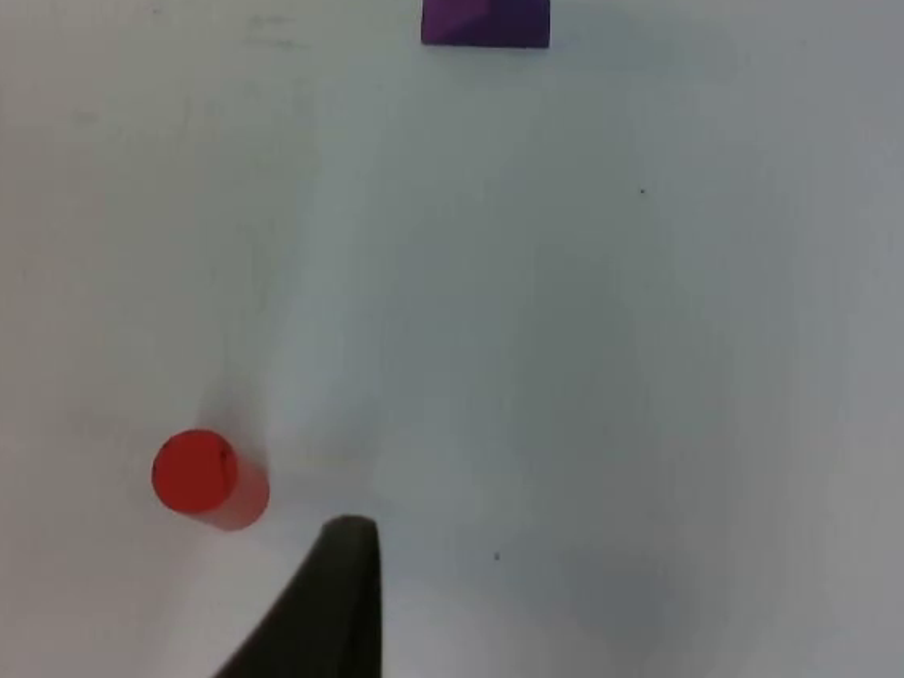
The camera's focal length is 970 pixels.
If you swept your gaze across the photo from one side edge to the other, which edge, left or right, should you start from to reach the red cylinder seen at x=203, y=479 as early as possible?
left
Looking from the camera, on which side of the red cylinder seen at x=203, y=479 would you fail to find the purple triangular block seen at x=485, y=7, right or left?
left
